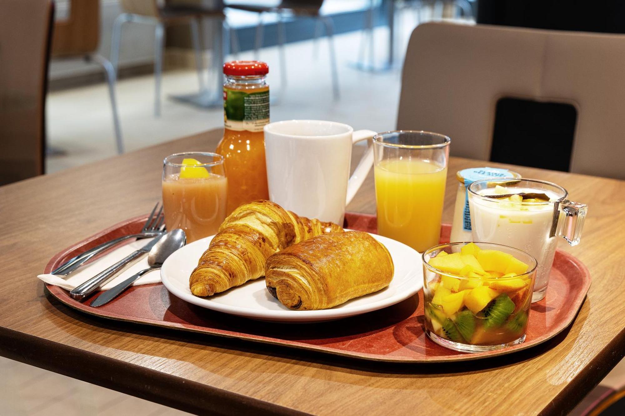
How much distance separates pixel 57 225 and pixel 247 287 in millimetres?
325

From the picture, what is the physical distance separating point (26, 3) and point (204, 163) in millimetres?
893

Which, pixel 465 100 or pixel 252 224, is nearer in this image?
pixel 252 224

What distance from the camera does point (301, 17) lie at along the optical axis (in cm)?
498

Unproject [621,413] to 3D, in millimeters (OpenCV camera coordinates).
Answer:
(485, 323, 1073)

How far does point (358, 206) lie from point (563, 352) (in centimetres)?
40

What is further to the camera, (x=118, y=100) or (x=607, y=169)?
(x=118, y=100)

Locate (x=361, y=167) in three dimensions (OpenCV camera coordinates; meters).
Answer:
(0.06, -0.05, 0.79)

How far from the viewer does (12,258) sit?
2.29 feet

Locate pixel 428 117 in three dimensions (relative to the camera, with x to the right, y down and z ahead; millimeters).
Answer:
(223, -175, 1313)

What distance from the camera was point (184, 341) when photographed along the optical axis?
52cm

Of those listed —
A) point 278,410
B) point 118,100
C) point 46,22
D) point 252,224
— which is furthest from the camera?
point 118,100

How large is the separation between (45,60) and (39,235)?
761 millimetres

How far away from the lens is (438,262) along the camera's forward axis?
1.65ft

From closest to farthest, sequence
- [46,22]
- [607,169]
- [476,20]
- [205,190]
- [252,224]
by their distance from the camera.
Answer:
[252,224] → [205,190] → [607,169] → [46,22] → [476,20]

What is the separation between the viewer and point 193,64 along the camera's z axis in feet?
17.6

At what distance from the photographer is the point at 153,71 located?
17.4 ft

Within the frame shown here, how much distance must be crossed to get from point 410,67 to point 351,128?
64 centimetres

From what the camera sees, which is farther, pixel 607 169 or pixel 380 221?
pixel 607 169

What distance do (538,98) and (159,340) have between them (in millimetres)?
919

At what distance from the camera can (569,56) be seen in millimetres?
1186

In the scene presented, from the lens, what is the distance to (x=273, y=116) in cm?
392

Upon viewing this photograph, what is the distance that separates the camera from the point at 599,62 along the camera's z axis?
1.16 meters
